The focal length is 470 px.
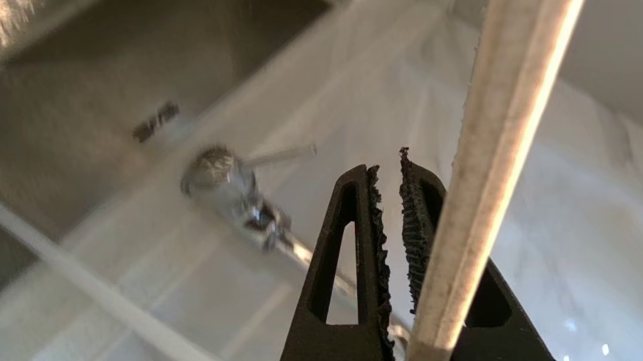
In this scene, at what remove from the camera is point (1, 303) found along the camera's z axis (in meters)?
0.39

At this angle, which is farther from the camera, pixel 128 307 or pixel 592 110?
pixel 592 110

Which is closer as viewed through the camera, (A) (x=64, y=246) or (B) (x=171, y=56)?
(A) (x=64, y=246)

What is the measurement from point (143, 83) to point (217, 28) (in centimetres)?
10.3

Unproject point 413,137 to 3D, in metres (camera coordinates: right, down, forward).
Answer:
(0.114, -0.054, 0.593)

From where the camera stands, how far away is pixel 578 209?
0.55m

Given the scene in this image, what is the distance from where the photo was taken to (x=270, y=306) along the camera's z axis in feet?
1.63

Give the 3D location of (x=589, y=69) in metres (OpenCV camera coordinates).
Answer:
(0.352, -0.146, 0.607)

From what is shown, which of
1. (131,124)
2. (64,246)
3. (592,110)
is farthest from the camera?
(592,110)

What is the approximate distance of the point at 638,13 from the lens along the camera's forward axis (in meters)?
0.52

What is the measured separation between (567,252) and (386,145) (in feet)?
0.81

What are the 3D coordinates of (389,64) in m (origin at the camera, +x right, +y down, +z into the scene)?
(0.092, -0.159, 0.645)

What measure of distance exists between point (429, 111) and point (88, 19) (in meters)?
0.41

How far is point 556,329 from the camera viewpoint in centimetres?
48.4

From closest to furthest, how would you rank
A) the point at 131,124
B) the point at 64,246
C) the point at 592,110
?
1. the point at 64,246
2. the point at 131,124
3. the point at 592,110

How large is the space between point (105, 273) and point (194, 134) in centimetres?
16.2

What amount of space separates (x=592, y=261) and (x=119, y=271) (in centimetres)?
51.6

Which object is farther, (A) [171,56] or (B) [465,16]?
(B) [465,16]

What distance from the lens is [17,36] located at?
1.619ft

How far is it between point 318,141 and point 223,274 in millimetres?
196

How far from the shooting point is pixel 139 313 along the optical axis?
19.13 inches

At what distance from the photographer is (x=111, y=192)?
44.3 cm

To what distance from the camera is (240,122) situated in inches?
19.98
